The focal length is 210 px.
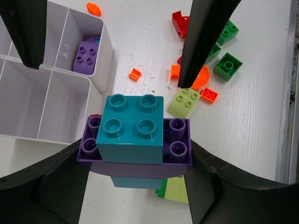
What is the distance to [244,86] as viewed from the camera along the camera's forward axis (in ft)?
1.158

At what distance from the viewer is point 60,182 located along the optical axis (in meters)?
0.092

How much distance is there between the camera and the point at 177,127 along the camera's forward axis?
0.418 feet

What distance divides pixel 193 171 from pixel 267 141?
0.891 feet

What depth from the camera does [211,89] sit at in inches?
13.90

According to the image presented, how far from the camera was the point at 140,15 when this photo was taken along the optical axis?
0.394 meters

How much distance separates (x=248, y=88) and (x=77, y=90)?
10.95 inches

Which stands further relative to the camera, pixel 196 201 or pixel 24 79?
pixel 24 79

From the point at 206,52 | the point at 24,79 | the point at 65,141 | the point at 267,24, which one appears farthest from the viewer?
the point at 267,24

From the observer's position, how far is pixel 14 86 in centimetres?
26.8

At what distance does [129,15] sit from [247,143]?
0.306 m

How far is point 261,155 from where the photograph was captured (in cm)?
32.4

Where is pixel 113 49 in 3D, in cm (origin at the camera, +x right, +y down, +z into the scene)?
(-6.4, -10.9, 37.0)

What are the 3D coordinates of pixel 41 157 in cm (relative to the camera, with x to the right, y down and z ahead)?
(-17.7, 7.4, 33.4)

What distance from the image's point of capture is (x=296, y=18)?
0.380 metres

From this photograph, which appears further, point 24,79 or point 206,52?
point 24,79

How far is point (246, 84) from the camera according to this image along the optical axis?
1.160 ft

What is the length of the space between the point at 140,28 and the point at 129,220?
325mm

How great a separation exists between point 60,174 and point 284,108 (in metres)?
0.359

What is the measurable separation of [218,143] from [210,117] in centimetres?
4.3

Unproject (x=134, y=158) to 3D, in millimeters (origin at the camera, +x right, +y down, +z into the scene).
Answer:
(-8, 24, 107)

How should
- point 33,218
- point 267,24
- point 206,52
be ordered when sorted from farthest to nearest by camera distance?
point 267,24, point 206,52, point 33,218

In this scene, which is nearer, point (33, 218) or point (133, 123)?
point (33, 218)
